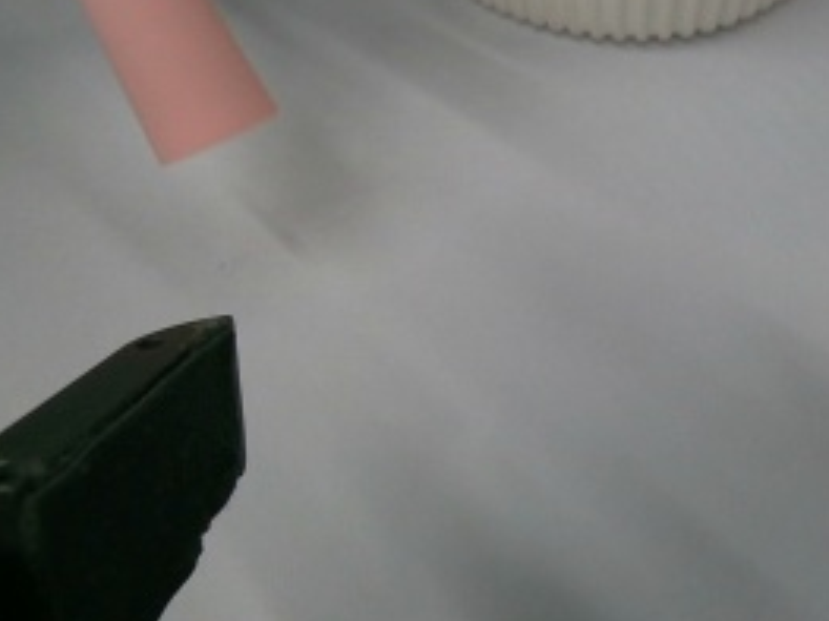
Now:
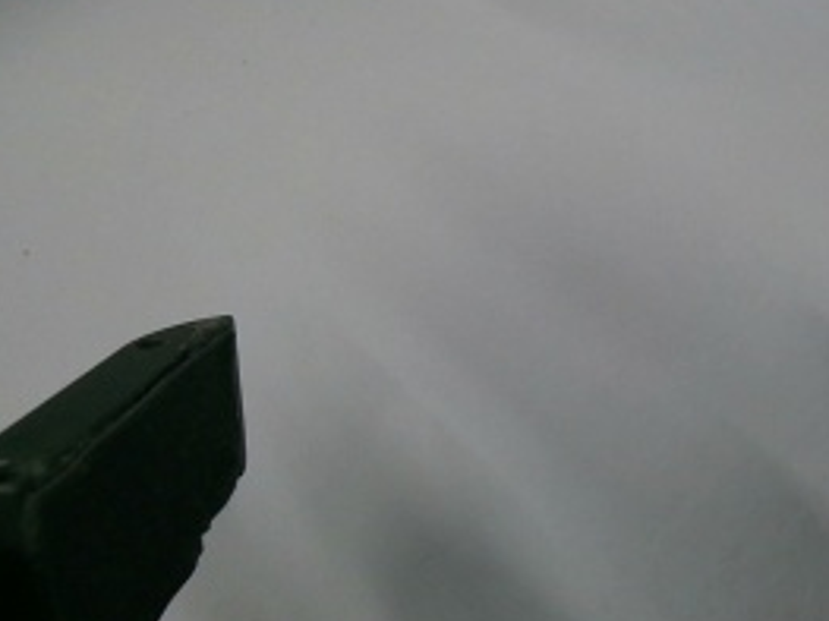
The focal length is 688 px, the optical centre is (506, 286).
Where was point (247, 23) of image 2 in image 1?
[280, 169]
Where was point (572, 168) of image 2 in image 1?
[598, 333]
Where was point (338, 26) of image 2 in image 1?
[368, 174]
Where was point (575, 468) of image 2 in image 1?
out of view
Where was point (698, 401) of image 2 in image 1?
[730, 594]
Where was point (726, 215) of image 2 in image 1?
[750, 387]
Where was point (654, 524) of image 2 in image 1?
out of view
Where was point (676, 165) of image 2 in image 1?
[699, 331]
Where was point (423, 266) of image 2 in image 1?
[457, 439]
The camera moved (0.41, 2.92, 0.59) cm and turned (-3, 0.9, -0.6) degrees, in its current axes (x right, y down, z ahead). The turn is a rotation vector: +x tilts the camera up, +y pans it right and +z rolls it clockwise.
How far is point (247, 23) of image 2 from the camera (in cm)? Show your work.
Match in image 1: (280, 169)
Lens distortion: small
With the camera's turn undone = (280, 169) rotated by (3, -0.9, 0.6) degrees = (267, 128)
Parallax in y = 128 - 23 = 105 px
Pixels from centre = 128 - 286 = -158 px
Depth = (focal length × move down - pixels from centre × move ahead) / parallax = (688 × 2.92 - (-158) × 0.59) / 105 = (2008.96 - (-93.22)) / 105 = 2102.18 / 105 = 20.0 cm
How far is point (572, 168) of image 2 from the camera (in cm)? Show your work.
Match in image 1: (598, 333)
Lens distortion: small
With the camera's turn undone = (598, 333) rotated by (3, -0.9, 0.6) degrees = (587, 298)
Parallax in y = 298 - 168 = 130 px
Pixels from centre = 298 - 286 = 12 px
Depth = (focal length × move down - pixels from centre × move ahead) / parallax = (688 × 2.92 - 12 × 0.59) / 130 = (2008.96 - 7.08) / 130 = 2001.88 / 130 = 15.4 cm
